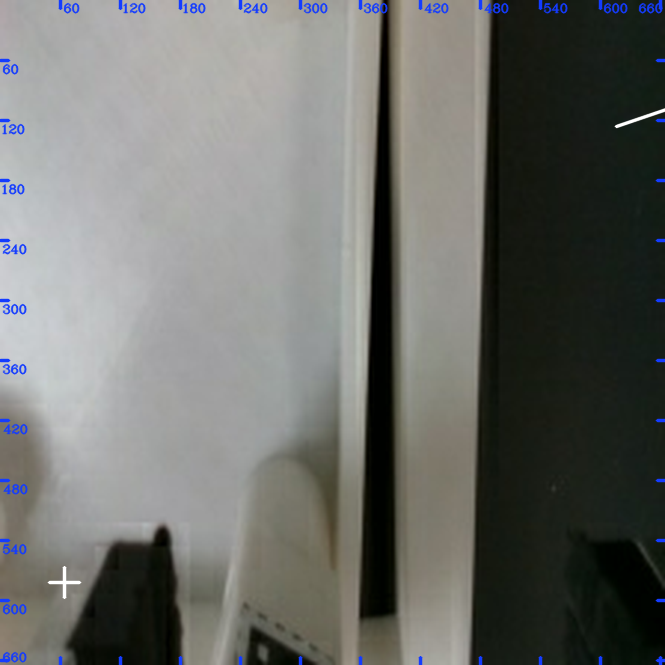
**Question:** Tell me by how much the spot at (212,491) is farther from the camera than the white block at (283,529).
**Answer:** 0.024 meters

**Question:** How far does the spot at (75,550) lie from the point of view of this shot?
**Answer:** 0.173 meters

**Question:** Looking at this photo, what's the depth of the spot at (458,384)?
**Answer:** 0.136 meters

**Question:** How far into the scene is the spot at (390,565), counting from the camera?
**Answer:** 0.180 meters

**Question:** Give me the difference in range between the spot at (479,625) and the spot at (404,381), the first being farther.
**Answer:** 0.053 meters

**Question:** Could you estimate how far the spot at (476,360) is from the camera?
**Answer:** 0.134 meters

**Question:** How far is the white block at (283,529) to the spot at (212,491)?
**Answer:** 0.038 meters

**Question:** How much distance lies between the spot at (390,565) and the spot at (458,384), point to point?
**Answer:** 0.063 meters

